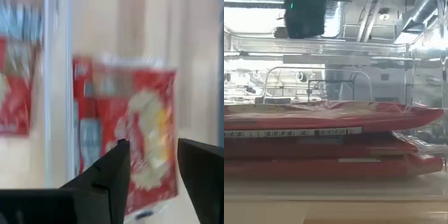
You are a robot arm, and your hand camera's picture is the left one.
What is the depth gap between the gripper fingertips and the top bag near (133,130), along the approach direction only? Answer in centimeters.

It's 16.0 centimeters.

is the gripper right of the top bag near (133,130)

yes

